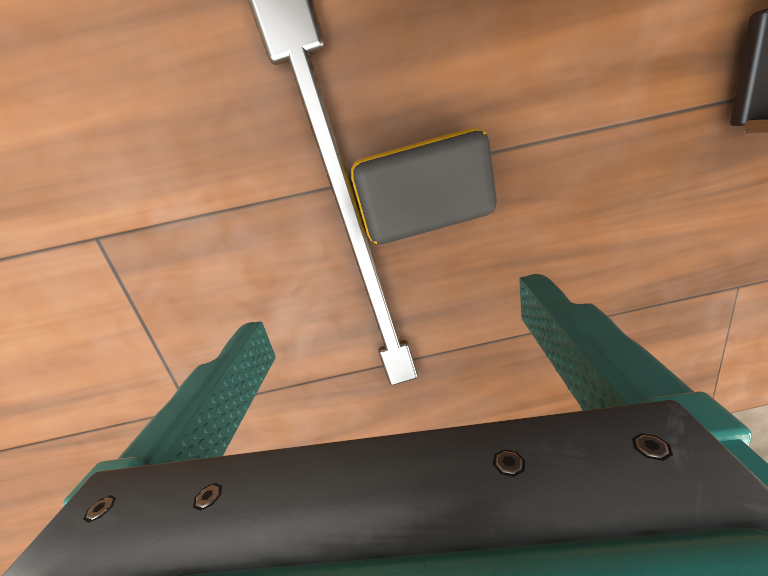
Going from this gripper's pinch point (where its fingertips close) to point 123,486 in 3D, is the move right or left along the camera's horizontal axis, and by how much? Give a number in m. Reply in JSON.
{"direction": "left", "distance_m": 0.051}

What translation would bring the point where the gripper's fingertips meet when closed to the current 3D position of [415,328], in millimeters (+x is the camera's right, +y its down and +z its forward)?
(21, 17, 112)

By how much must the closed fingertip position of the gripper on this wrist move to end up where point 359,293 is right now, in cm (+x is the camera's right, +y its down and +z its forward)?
(-2.0, -1.0, 9.7)

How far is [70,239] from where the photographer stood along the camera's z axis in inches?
8.53

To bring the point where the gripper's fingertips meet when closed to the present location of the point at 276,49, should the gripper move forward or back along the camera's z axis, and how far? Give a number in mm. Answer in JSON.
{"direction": "forward", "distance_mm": 30}

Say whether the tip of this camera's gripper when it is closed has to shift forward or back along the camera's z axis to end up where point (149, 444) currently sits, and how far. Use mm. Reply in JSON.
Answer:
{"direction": "back", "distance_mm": 59}

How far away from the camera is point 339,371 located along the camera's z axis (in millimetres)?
272

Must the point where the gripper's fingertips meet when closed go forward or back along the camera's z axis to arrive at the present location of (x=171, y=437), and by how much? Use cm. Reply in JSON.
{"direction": "back", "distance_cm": 5.7}

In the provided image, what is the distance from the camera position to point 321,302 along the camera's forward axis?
24.9 centimetres

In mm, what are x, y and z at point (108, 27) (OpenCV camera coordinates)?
(-141, -134, 179)

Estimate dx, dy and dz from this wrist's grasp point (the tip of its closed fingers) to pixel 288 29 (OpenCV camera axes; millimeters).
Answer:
(-52, -147, 27)

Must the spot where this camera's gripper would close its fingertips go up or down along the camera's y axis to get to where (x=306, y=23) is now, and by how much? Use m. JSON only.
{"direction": "up", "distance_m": 0.150}

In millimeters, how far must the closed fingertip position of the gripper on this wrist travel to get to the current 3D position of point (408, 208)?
76

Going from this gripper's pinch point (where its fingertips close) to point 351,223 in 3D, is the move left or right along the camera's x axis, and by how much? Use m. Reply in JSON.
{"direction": "left", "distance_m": 0.023}

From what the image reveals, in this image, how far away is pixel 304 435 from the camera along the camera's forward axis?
29.4cm

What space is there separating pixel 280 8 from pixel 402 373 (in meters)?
0.236

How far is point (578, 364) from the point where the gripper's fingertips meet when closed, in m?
0.076

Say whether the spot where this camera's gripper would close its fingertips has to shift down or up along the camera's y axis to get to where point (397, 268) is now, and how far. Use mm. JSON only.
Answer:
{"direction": "up", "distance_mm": 27}
